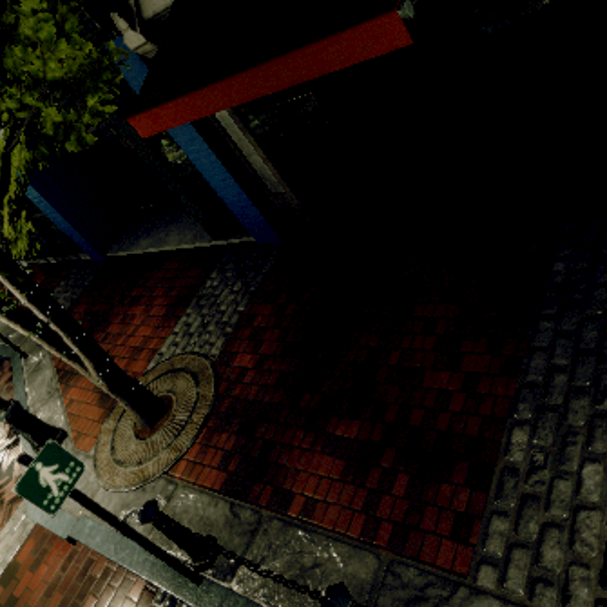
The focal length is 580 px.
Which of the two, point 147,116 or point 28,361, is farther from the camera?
point 28,361

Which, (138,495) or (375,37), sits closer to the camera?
(375,37)

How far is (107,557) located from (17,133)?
13.7ft

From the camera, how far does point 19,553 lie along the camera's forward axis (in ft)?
23.4

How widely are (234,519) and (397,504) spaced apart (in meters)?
1.59

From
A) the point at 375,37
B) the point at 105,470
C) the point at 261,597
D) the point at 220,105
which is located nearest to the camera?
the point at 375,37

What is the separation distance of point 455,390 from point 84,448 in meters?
4.90

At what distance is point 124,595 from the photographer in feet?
19.2

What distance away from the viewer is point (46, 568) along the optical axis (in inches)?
264

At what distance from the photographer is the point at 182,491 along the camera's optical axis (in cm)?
612

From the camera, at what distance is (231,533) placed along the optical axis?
5455mm

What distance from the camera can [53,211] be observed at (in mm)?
10905

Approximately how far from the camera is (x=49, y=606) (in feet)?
20.6

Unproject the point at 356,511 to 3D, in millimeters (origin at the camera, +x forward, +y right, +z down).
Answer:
(4951, 403, 1621)

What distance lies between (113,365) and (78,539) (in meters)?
1.82

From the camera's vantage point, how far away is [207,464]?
622cm

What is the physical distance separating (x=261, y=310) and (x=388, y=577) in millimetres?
3740

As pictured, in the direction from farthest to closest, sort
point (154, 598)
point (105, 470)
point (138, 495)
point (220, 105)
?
point (105, 470) > point (138, 495) > point (154, 598) > point (220, 105)

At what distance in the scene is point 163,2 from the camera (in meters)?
5.78

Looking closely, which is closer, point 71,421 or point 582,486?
point 582,486

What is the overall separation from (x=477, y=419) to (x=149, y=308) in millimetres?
5857

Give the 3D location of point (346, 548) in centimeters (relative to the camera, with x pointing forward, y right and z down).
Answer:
(476, 31, 182)

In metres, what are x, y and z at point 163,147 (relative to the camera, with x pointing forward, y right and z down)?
(8.17, -2.06, -2.31)
